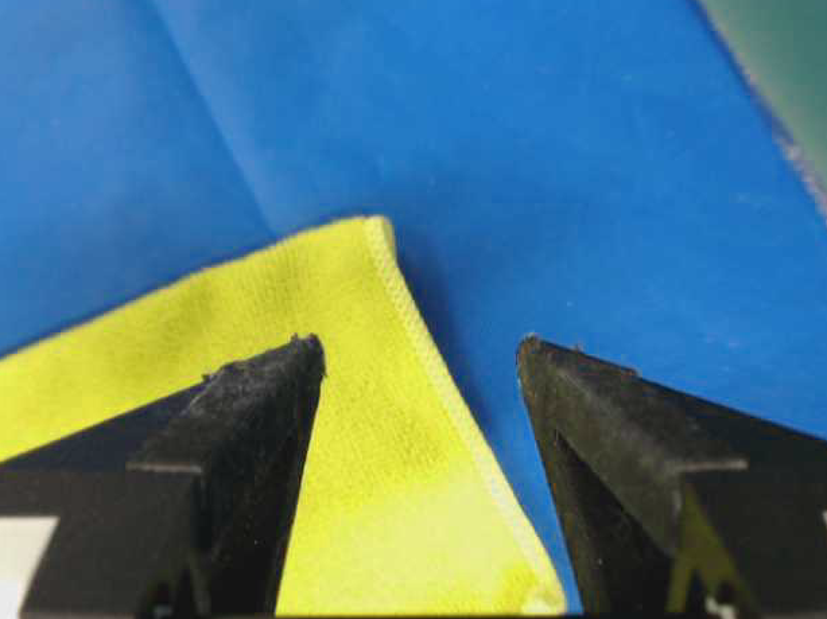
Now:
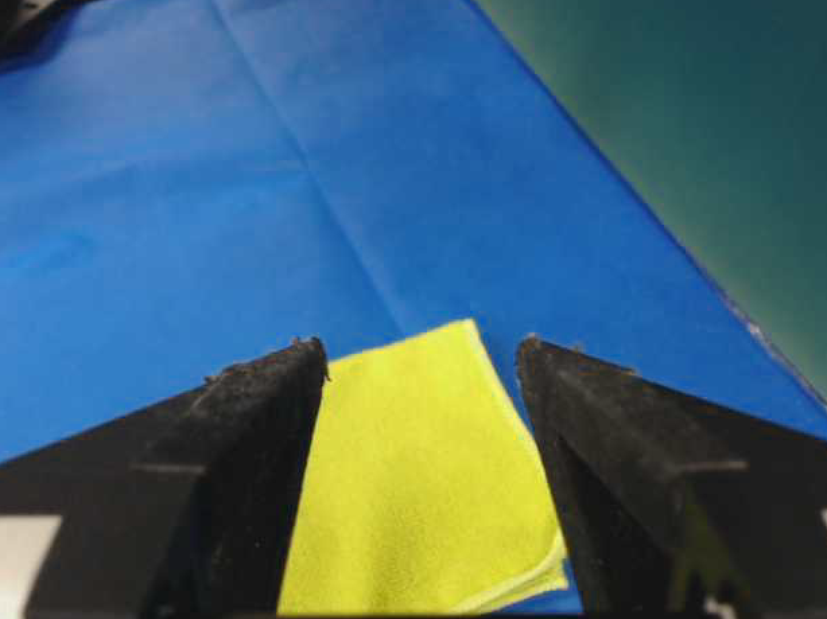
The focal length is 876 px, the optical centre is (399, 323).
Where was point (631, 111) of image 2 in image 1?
out of view
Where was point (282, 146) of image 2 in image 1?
out of view
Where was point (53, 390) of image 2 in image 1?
out of view
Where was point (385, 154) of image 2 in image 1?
out of view
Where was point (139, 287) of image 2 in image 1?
out of view
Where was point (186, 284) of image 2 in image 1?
out of view
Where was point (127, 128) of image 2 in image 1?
out of view
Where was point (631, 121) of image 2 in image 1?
out of view
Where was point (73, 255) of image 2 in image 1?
out of view
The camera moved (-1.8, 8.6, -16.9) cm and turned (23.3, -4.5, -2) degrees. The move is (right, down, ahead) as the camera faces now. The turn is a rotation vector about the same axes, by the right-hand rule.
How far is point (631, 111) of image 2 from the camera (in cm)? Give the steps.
Match in image 1: out of view, so can't triangulate
Depth by eye ≈ 49.5 cm
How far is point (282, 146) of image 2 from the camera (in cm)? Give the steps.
Match in image 1: out of view, so can't triangulate
Depth by eye ≈ 52.3 cm
